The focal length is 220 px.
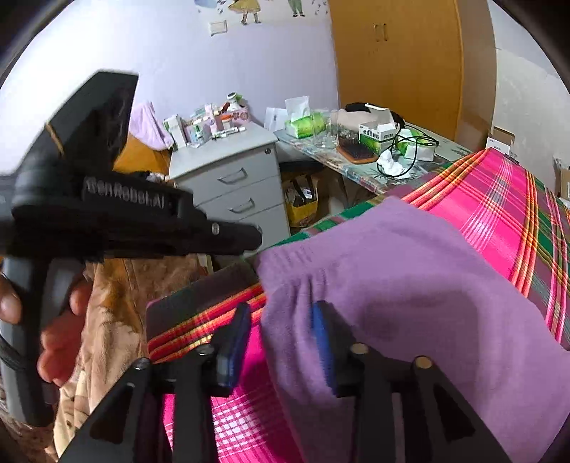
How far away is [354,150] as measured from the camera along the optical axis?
0.544 metres

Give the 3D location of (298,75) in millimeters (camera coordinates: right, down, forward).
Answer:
(88, -988, 952)

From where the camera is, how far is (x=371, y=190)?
0.456 metres

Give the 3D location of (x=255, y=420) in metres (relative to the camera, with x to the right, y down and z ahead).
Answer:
(-0.016, 0.100, 0.098)

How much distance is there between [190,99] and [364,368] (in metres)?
1.213

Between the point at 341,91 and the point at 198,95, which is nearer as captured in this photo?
the point at 198,95

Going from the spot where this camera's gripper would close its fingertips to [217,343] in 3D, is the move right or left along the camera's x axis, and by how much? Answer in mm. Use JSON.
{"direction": "left", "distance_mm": 27}

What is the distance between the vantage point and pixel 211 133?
0.846 metres

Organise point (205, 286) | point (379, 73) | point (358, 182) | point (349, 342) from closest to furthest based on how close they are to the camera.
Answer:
point (349, 342), point (205, 286), point (358, 182), point (379, 73)

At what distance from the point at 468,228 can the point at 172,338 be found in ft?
0.954

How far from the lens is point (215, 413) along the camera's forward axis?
0.335 ft

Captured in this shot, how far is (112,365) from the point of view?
330 millimetres

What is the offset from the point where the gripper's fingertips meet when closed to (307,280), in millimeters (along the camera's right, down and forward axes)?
(14, -17, 2)

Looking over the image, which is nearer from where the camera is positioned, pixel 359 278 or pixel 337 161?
pixel 359 278

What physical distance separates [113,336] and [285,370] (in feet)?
1.660

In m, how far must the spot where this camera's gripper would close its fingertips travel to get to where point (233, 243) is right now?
0.053

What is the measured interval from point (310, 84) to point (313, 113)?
649 mm

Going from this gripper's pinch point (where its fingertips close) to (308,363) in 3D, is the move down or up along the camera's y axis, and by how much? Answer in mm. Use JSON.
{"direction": "down", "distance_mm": 23}

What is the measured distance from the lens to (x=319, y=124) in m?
0.630

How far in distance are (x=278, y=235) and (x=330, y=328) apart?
3.167 ft

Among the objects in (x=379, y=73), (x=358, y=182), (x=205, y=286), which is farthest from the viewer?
(x=379, y=73)

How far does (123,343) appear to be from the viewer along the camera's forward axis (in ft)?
1.239

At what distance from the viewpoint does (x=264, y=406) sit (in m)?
0.104

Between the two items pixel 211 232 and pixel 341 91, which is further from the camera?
pixel 341 91

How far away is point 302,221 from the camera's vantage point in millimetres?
1151

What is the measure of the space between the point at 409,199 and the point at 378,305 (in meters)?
0.146

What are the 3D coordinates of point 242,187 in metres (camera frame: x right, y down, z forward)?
(-0.156, -0.240, 0.818)
